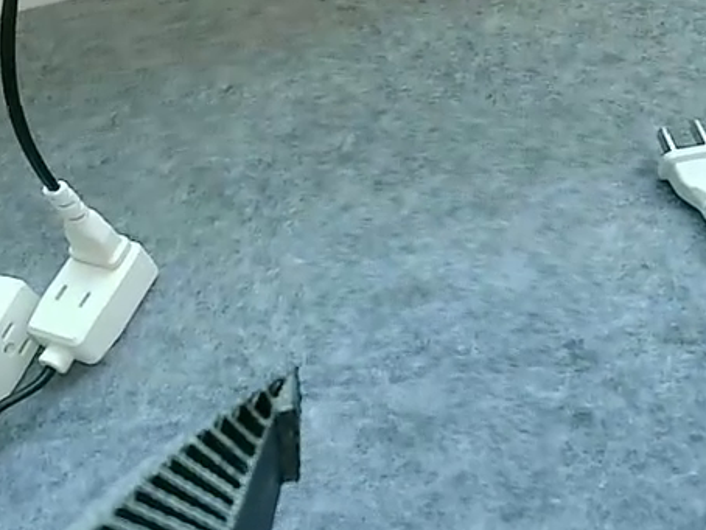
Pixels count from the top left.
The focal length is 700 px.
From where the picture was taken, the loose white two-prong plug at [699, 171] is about 257 millimetres away.
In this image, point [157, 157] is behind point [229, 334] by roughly 69 millimetres.
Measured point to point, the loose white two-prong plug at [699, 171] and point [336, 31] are 192 millimetres apart.
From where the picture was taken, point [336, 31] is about 366 millimetres away.
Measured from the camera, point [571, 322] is 241 millimetres away.
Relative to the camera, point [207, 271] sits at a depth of 284 millimetres.
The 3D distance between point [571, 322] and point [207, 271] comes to 141 millimetres.
